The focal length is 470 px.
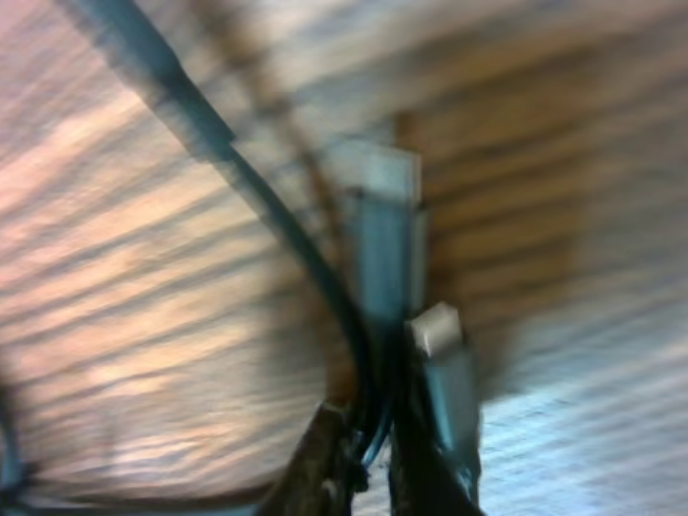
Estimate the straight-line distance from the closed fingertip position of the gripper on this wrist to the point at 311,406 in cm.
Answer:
1.6

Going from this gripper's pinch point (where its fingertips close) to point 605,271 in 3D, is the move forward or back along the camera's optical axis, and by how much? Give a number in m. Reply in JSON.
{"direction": "back", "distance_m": 0.019}

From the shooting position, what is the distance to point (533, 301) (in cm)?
8.1

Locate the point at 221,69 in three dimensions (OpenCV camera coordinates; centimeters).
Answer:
(-2.0, -3.1, 7.8)

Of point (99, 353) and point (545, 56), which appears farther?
point (99, 353)

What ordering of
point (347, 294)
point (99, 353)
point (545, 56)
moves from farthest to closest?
point (99, 353), point (347, 294), point (545, 56)

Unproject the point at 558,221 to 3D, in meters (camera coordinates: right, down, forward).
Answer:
(0.036, -0.006, 0.074)

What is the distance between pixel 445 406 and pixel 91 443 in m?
0.09

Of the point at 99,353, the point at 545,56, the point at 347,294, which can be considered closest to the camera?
the point at 545,56

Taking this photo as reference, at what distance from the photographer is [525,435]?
9.2 centimetres

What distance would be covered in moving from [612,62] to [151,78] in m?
0.07

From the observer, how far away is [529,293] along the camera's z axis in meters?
0.08

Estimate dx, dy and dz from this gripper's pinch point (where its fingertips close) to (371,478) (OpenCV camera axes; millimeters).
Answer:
(-2, 15, 10)

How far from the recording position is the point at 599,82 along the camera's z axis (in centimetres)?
6.5

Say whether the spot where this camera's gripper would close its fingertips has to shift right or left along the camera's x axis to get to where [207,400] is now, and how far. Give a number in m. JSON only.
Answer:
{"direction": "left", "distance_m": 0.039}

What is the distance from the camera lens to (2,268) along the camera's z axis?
10.6 centimetres

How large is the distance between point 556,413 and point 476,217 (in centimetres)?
4.4

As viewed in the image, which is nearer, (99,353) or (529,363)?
(529,363)

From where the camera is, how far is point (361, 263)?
8.5cm

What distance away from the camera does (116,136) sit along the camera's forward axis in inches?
3.43

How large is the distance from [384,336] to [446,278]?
1.6 centimetres

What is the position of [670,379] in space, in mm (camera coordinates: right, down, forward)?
(60, 22, 80)

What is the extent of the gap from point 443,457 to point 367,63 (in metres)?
0.06

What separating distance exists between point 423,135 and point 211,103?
3.6 cm

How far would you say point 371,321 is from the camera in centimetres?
8.8

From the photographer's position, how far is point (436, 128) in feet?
0.24
